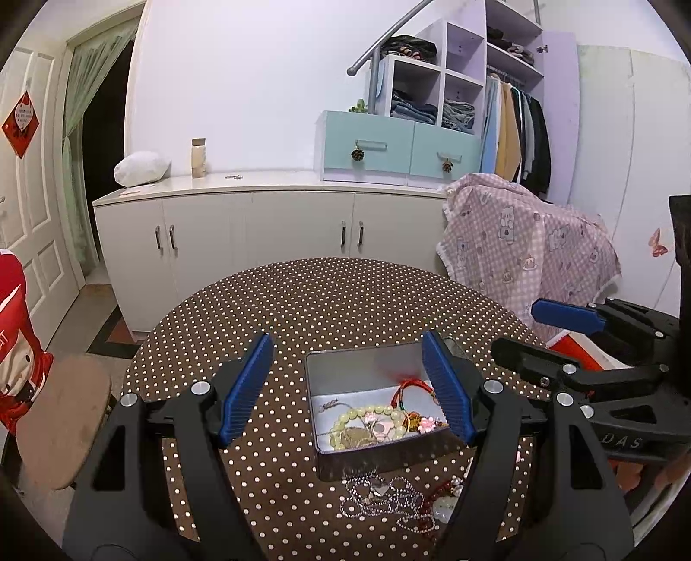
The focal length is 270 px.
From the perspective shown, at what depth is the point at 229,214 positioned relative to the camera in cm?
90.0

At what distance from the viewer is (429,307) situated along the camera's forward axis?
39.7 centimetres

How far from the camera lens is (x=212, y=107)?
3.460ft

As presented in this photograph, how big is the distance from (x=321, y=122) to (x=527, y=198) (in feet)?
3.102

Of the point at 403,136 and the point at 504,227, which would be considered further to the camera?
the point at 403,136

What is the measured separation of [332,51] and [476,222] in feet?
3.611

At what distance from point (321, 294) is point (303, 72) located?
122.5 cm

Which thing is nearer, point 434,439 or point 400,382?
point 434,439

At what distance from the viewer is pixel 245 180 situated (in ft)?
3.265

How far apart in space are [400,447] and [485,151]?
126.0 centimetres

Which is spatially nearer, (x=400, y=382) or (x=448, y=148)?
(x=400, y=382)

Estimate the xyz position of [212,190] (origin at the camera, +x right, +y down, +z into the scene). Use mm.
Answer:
(-489, -276, 852)

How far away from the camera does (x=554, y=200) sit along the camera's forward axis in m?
1.105

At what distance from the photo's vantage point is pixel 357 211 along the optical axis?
99.8cm

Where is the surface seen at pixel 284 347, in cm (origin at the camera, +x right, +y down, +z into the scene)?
(-7.3, 9.5, 29.8)

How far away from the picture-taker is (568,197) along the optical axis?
1.036 metres

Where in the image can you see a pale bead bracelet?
(367, 412)

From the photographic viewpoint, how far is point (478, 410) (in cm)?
6.5
